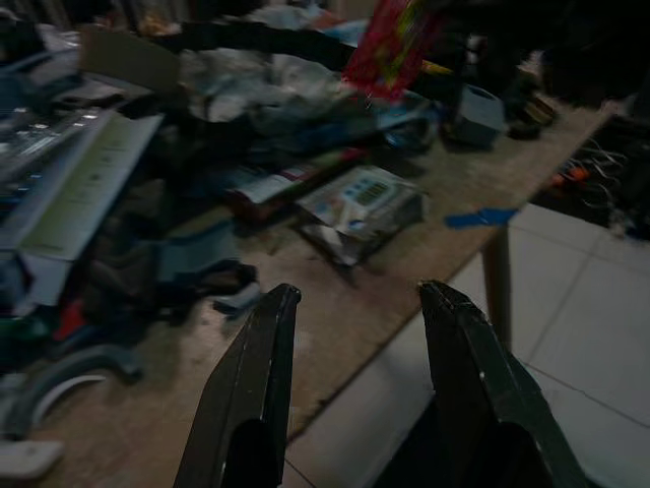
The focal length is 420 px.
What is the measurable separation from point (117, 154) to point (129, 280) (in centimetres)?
10.2

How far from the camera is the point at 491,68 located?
49.5 centimetres

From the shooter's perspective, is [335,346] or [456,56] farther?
[456,56]

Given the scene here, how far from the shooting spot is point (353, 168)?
0.38 meters

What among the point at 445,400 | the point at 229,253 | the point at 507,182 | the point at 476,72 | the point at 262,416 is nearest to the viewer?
the point at 262,416

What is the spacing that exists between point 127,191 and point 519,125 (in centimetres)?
41.3

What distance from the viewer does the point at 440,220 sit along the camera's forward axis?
348 millimetres

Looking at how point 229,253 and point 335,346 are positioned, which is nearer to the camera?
point 335,346

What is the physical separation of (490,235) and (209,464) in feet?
1.01

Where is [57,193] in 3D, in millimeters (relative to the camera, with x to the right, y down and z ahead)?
(-182, -30, 277)

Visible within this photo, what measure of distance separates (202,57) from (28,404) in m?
0.30

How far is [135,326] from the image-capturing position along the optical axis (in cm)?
26.2

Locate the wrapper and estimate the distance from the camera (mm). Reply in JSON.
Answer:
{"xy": [390, 45], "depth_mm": 267}

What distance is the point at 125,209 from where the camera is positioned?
26.9 cm

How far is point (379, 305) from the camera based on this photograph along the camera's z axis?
275 millimetres

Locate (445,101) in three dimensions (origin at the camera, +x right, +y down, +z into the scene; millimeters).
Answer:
(102, -123, 375)

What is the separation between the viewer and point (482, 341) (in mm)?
82

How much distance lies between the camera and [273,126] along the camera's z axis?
0.40 m
